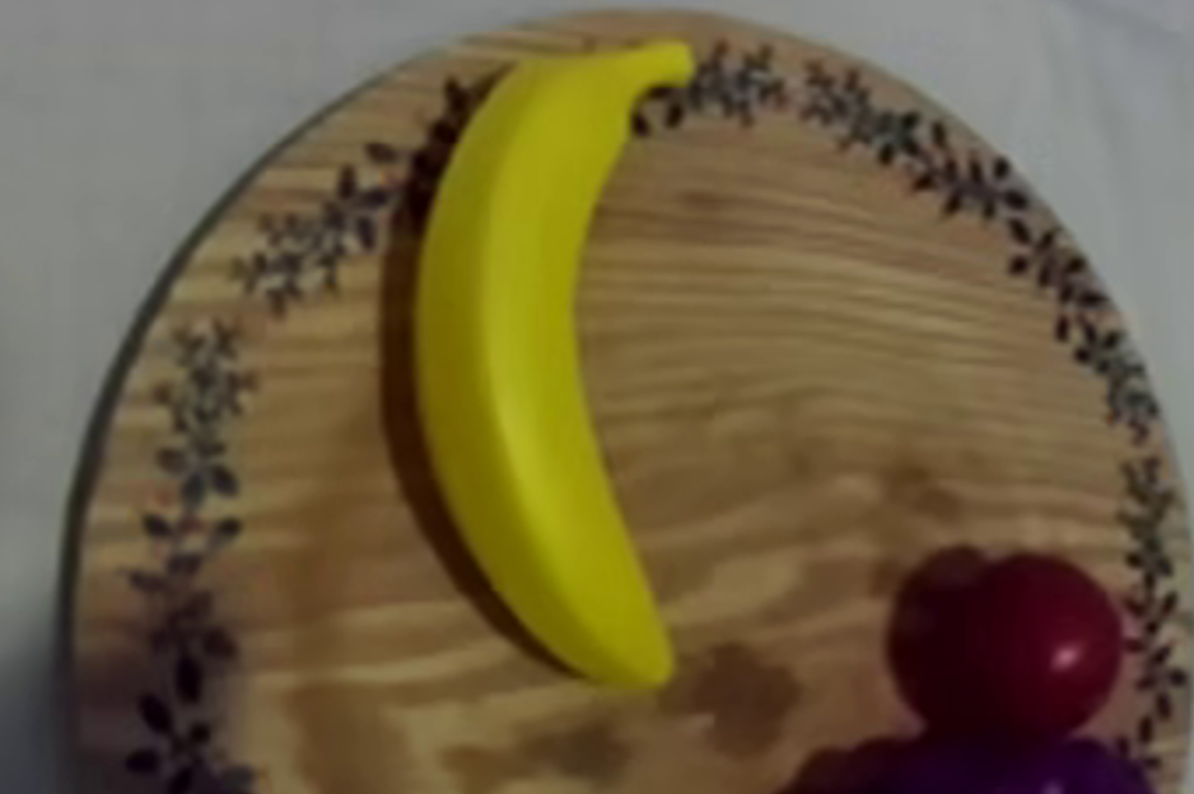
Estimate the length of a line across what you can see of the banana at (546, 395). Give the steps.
Physical size ≈ 13.3 cm
Edges: (538, 639), (559, 59)
Size in the image = √((559 - 538)² + (639 - 59)²) = 580 px
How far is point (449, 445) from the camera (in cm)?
29.0
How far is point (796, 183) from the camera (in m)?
0.349
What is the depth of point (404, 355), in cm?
31.0
